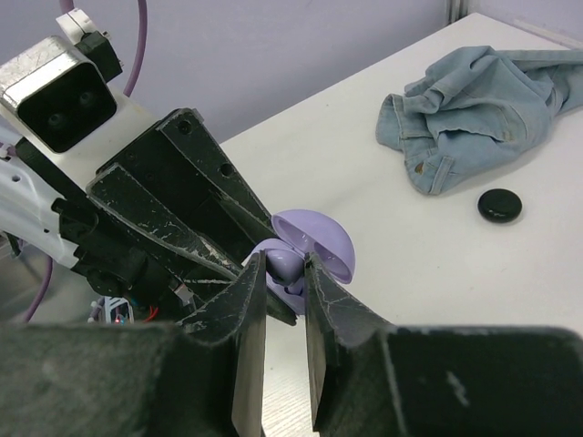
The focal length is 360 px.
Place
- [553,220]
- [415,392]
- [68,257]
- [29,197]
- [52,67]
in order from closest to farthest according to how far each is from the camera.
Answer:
[415,392] → [52,67] → [29,197] → [68,257] → [553,220]

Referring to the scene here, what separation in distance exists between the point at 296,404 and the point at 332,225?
0.996 ft

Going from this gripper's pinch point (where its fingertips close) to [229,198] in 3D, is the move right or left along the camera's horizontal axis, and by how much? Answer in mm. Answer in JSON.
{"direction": "left", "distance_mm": 32}

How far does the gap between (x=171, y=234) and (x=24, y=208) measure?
208mm

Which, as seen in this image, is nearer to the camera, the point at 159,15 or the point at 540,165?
the point at 540,165

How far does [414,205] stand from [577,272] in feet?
0.64

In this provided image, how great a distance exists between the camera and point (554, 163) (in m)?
0.47

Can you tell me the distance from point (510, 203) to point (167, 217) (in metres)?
0.42

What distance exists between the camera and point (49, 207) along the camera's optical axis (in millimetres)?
295

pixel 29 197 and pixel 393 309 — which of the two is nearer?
pixel 29 197

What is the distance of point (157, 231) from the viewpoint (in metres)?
0.18

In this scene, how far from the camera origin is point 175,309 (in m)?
0.49

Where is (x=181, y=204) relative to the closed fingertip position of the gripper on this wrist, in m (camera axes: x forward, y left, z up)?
(0.059, 0.063, 0.026)

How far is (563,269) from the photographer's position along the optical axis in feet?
1.28

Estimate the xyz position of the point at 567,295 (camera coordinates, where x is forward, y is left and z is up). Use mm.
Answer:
(375, -295, -81)

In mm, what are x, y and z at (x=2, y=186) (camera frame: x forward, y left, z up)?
(285, 234, 27)

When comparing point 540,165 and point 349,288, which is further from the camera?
point 540,165

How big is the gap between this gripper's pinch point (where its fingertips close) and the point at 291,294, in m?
0.02

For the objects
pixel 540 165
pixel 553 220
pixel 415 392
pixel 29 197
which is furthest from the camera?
pixel 540 165

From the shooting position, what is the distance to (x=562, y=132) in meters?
0.50

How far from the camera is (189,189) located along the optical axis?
210 mm

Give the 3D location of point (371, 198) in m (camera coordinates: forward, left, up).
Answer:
(0.520, -0.117, 0.030)

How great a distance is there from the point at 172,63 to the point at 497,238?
1.897ft

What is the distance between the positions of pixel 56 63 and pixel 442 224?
43.8 cm

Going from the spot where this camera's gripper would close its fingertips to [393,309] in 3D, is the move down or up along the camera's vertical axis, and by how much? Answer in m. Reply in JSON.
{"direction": "down", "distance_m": 0.089}

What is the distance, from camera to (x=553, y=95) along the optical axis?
0.49m

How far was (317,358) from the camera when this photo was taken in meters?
0.08
